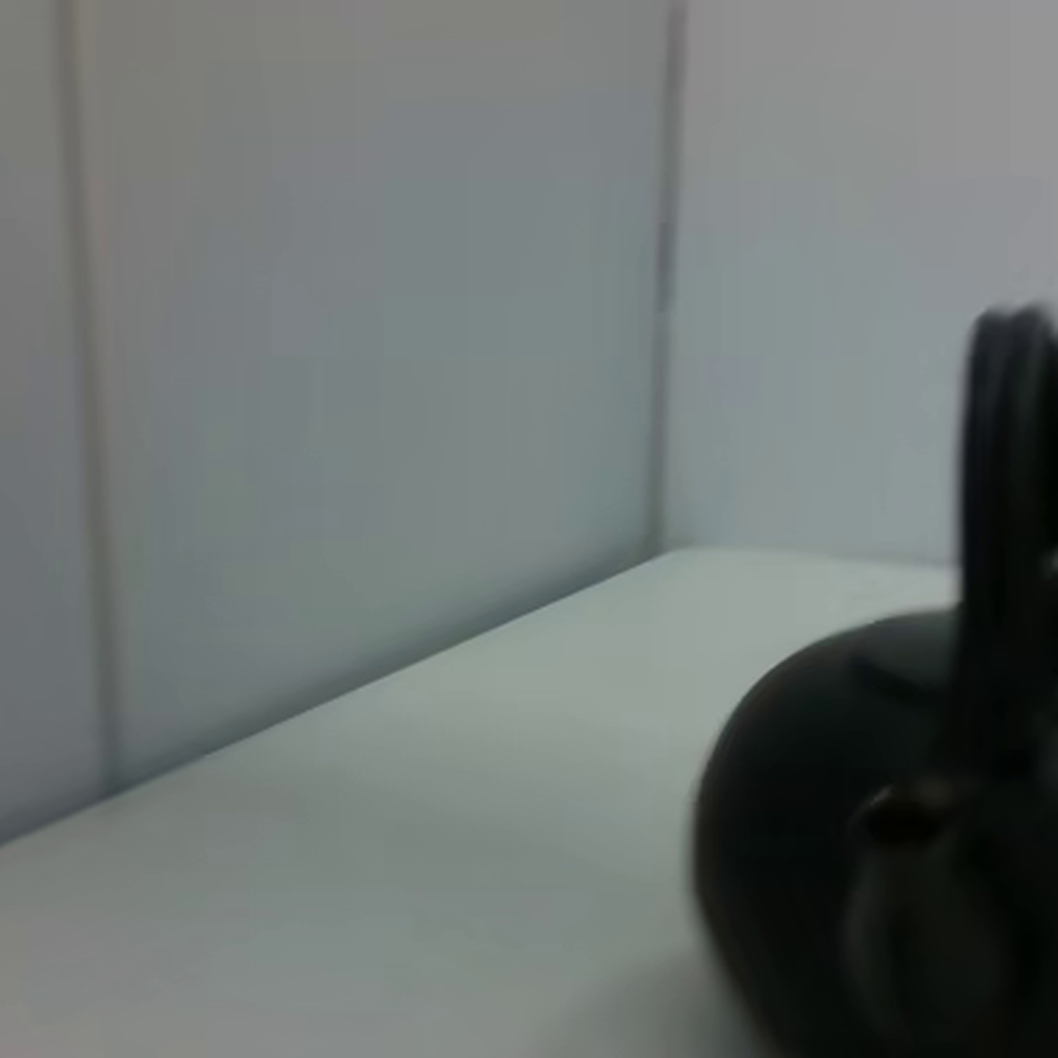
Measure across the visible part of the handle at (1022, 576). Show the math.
Actual size ≈ 8.7 cm
Edges: (1009, 767), (1041, 311)
Size in the image = √((1041 - 1009)² + (767 - 311)²) = 457 px
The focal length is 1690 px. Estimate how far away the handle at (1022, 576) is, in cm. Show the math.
Distance = focal length × actual size / size in the image = 1690 × 8.7 / 457 = 32.2 cm
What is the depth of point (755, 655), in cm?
66.9
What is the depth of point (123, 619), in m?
0.54
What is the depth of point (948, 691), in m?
0.31
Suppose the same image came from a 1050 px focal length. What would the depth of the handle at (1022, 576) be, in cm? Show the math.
Distance = focal length × actual size / size in the image = 1050 × 8.7 / 457 = 20.0 cm
